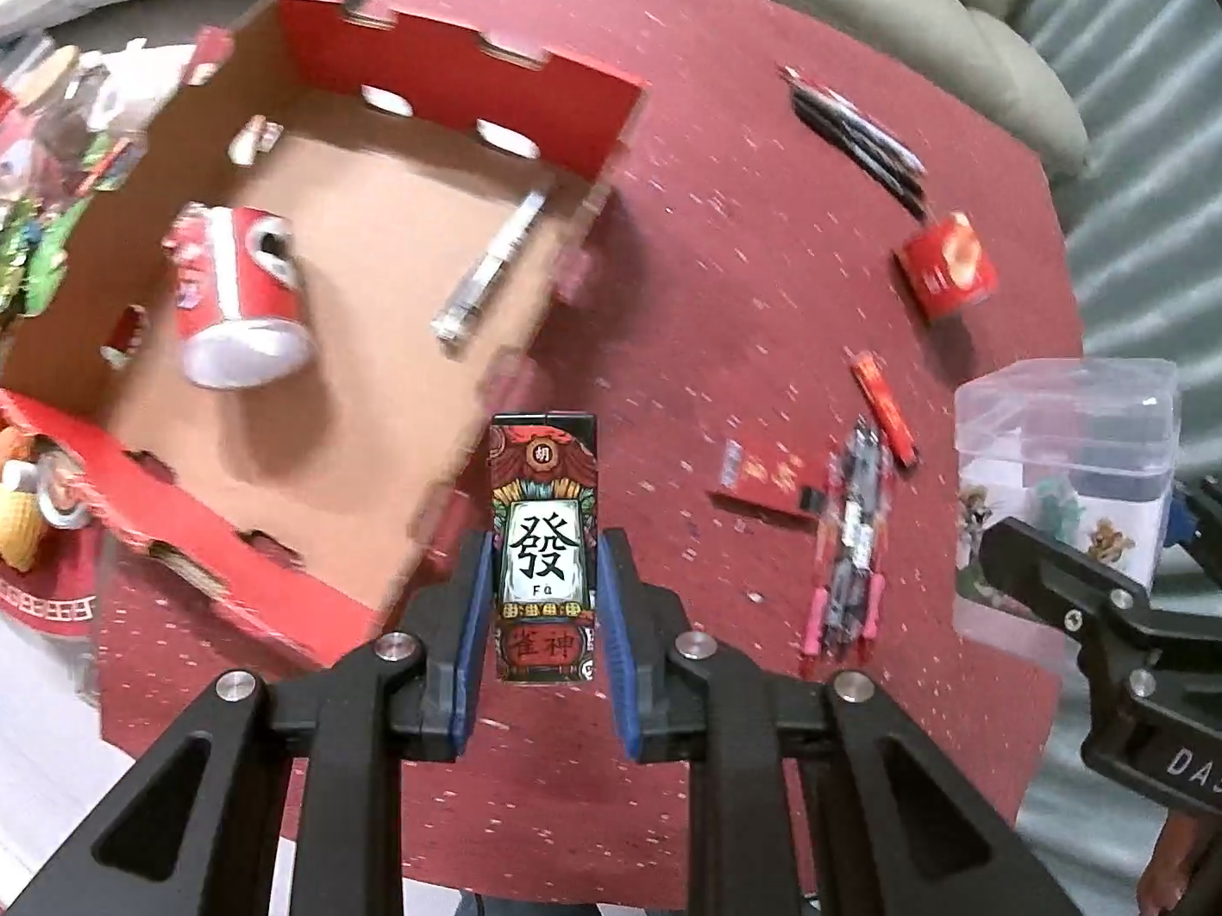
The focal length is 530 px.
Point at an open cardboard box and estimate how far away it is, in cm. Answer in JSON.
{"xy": [347, 258], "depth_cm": 27.5}
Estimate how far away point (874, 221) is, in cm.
31.9
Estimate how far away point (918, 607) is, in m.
0.264
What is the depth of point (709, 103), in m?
0.326
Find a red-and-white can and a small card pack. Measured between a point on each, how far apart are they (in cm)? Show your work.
Red-and-white can: pixel (235, 300), depth ≈ 19.8 cm
Small card pack: pixel (545, 541), depth ≈ 11.7 cm
Difference across the image ≈ 15.5 cm
Depth difference = 19.8 − 11.7 = 8.1 cm
Distance = √(difference across the image² + depth difference²) = √(15.5² + 8.1²) = 17.5 cm
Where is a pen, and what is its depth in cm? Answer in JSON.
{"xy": [491, 266], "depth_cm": 27.4}
